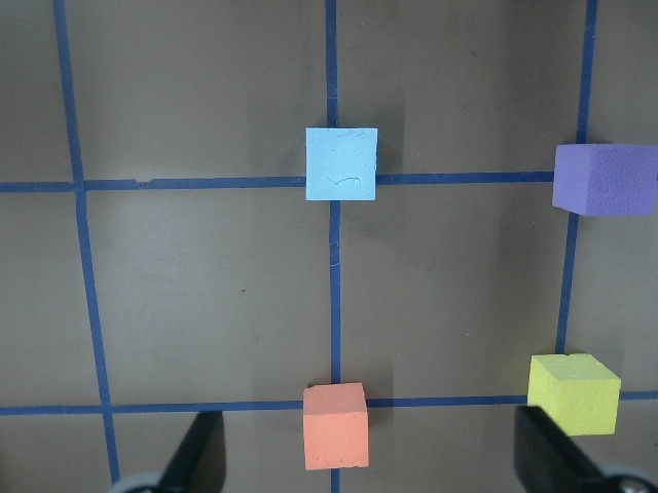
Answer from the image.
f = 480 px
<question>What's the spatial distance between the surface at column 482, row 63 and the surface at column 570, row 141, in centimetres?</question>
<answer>11.4cm.</answer>
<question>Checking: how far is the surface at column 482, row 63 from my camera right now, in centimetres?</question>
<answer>44.3cm.</answer>
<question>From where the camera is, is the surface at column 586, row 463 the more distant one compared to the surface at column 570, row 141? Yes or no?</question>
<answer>No.</answer>
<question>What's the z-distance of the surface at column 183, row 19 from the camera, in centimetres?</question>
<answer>43.0cm.</answer>
